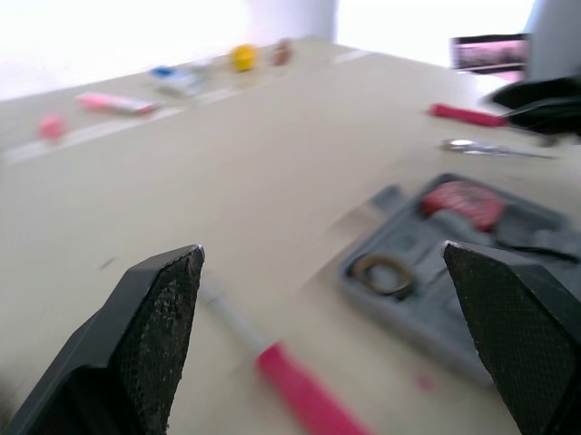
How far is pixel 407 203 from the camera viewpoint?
31.4 cm

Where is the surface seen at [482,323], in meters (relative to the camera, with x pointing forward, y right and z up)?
(0.085, 0.045, -0.025)

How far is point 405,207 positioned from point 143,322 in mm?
277

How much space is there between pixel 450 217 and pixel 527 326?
24.5cm

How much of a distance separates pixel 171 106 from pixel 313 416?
0.494 m

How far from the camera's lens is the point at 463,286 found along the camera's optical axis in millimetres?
95

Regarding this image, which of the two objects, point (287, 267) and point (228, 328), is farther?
point (287, 267)

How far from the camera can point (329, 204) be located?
1.081ft

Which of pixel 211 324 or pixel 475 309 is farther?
pixel 211 324

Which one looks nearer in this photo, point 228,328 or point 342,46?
point 228,328

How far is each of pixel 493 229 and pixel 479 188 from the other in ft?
0.203

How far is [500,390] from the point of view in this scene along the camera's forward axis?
78mm

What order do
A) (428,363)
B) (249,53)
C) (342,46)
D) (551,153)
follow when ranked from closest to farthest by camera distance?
1. (428,363)
2. (551,153)
3. (249,53)
4. (342,46)

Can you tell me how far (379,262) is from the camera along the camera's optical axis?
252 millimetres

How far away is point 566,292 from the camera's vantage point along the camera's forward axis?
0.067m

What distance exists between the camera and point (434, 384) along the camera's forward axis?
19.1 centimetres

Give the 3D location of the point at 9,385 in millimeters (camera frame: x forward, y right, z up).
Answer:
(189, -152, -90)

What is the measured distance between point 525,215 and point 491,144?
17.1cm

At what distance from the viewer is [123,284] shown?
72 millimetres

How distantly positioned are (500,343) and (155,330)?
0.239ft

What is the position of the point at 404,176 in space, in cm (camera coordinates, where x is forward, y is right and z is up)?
(37.4, 11.6, 4.4)

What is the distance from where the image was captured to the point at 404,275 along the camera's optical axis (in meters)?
0.243

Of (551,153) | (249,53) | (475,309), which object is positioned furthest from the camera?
(249,53)
